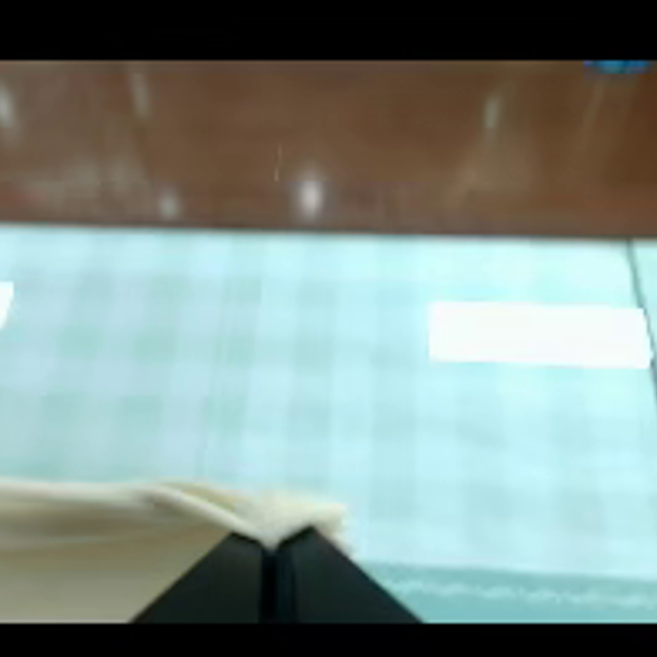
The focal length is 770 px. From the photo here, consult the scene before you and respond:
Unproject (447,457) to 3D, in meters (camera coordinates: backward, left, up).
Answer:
(-0.705, -0.108, -0.118)

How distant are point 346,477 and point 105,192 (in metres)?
0.45

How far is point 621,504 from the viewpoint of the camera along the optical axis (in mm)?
681

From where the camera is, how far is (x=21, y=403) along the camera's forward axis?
2.389ft

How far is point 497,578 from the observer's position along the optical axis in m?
0.64

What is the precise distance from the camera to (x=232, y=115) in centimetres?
97.7

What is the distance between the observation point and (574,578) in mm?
643

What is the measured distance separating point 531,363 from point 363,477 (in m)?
0.21

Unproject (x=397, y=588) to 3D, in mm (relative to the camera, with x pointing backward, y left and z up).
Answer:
(-630, -57, -216)

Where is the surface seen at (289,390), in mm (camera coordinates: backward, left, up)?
(-744, 37, -60)

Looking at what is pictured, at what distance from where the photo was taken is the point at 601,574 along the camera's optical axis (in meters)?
0.65

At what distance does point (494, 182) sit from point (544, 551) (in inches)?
17.14

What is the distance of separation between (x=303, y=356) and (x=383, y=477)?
15.0cm

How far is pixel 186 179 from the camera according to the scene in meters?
0.91

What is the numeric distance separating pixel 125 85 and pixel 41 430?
0.51 metres

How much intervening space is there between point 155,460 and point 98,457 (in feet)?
0.18

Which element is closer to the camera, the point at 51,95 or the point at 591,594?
the point at 591,594

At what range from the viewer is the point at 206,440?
70.9 cm

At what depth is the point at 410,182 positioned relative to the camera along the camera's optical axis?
0.91m

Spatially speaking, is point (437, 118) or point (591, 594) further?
point (437, 118)
